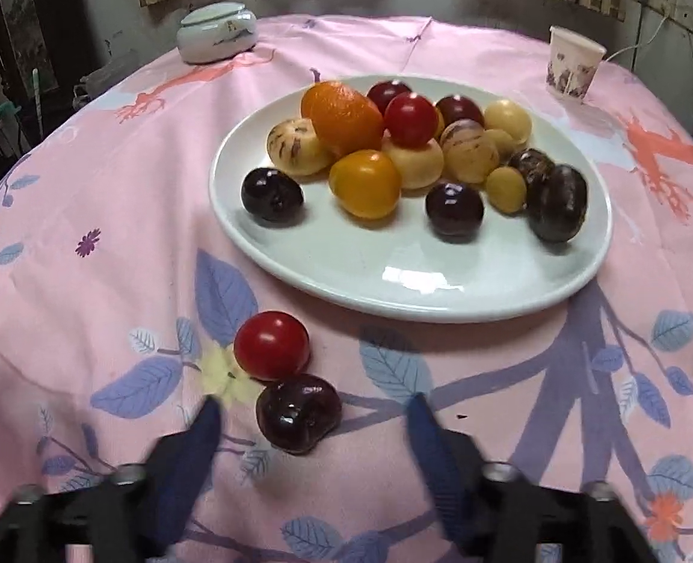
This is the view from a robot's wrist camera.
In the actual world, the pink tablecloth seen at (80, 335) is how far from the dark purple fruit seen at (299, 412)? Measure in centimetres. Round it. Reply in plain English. Close to 15 cm.
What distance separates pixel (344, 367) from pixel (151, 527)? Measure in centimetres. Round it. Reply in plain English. ~11 cm
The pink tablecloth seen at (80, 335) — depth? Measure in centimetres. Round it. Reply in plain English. About 17 cm from the camera.
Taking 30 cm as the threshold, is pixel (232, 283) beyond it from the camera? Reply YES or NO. NO
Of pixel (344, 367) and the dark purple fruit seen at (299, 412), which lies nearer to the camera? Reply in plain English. The dark purple fruit seen at (299, 412) is the nearer one.
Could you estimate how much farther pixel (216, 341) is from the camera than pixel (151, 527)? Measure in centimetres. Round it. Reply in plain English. Approximately 11 cm.
